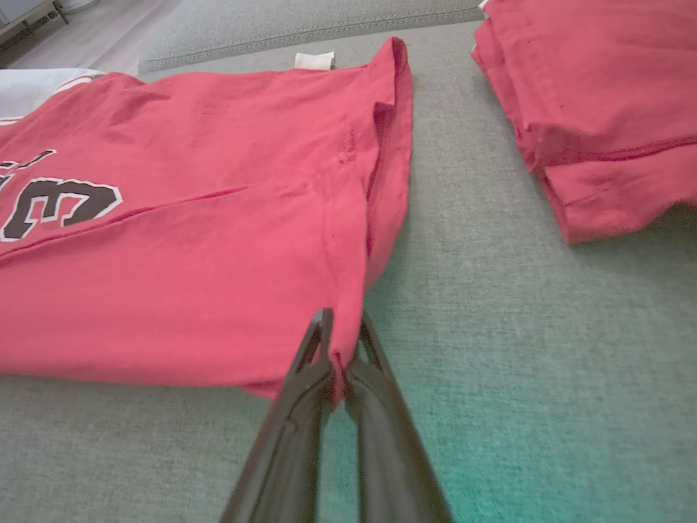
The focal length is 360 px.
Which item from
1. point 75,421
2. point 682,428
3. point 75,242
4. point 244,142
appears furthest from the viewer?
point 244,142

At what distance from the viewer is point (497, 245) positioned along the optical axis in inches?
5.72

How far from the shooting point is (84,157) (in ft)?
0.692

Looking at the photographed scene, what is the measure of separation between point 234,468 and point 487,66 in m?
0.223

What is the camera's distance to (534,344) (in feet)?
0.389

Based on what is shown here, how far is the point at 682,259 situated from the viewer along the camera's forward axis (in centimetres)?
13.1

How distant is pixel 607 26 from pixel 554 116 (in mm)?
61

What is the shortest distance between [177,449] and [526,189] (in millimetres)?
173

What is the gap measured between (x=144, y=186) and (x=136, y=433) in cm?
12.2

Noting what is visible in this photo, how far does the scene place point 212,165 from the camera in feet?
0.607

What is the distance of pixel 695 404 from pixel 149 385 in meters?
0.178

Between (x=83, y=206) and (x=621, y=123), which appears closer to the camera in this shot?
(x=621, y=123)

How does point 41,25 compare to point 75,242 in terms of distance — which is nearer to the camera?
point 75,242

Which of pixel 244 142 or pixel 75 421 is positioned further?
pixel 244 142

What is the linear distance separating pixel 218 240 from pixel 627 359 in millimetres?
154

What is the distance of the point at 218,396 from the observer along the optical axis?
121 mm

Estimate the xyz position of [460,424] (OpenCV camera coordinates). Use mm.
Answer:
(35, 50, 107)

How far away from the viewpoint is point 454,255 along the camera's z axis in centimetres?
14.5

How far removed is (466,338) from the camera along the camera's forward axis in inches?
4.85

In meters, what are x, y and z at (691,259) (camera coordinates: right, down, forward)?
(0.125, -0.001, 0.130)

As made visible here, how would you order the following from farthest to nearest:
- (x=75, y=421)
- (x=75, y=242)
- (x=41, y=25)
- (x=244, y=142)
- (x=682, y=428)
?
(x=41, y=25) > (x=244, y=142) > (x=75, y=242) > (x=75, y=421) > (x=682, y=428)

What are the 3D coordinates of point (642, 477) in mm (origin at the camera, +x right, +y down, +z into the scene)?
(80, 59, 92)

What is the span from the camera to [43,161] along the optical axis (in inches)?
8.47
